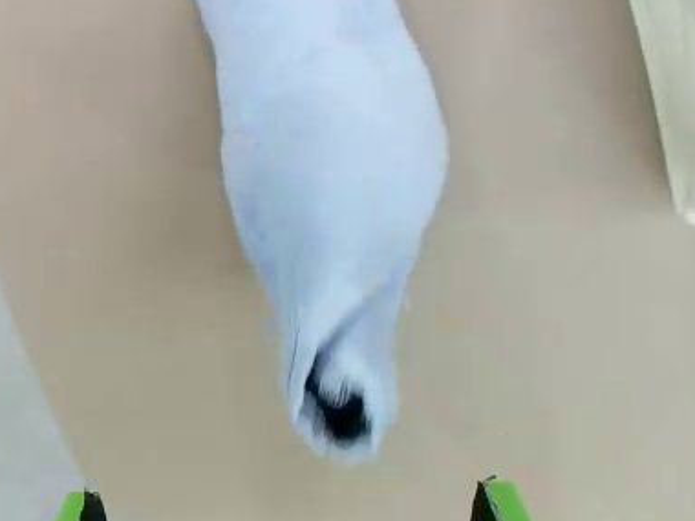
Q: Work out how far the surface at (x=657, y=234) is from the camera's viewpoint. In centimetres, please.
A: 35.8 cm.
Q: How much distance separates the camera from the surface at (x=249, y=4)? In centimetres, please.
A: 24.8 cm.
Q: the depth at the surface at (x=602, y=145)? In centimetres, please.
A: 34.4 cm.
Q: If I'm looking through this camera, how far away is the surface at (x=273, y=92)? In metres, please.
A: 0.225 m.
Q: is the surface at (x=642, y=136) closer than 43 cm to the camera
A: Yes.
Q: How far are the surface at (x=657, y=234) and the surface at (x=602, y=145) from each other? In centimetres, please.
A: 6.3 cm.
